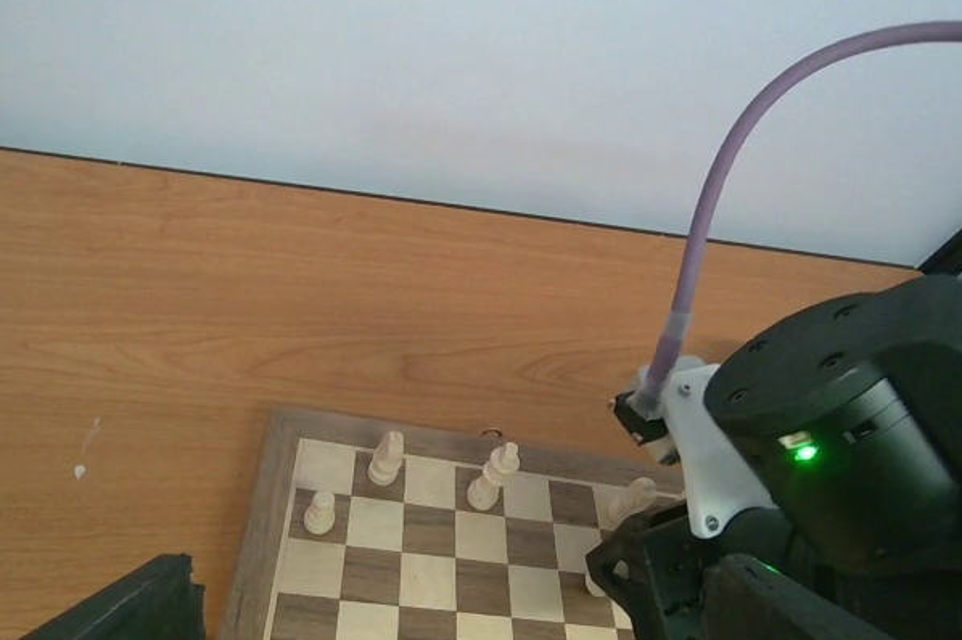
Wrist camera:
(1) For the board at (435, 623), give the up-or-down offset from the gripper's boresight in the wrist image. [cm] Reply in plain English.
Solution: 18.3 cm down relative to the gripper axis.
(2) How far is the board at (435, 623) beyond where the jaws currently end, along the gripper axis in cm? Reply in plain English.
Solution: Roughly 16.6 cm.
